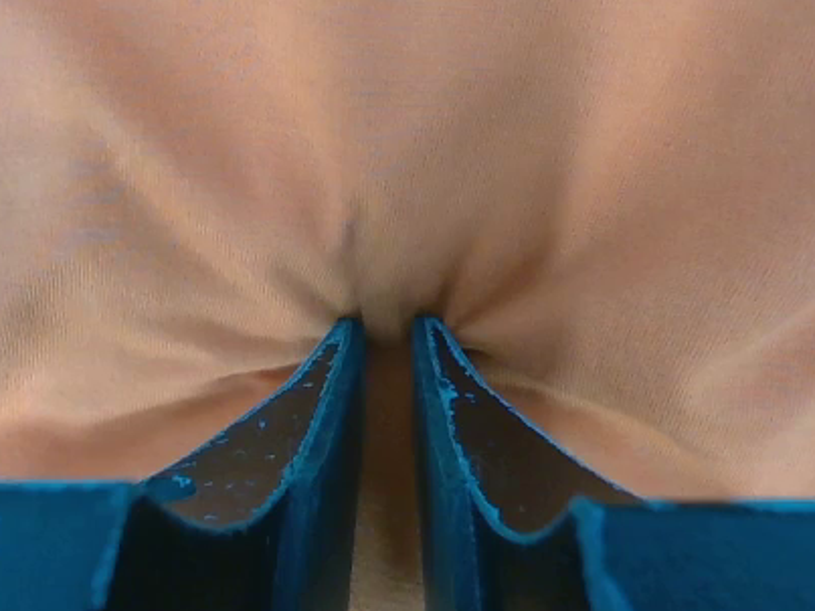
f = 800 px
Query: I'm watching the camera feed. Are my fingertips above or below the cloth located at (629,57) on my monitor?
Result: below
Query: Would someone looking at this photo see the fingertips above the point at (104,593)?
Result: yes
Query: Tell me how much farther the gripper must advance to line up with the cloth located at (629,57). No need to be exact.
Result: 2cm
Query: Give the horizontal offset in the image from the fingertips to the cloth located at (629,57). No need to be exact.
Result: right 4cm
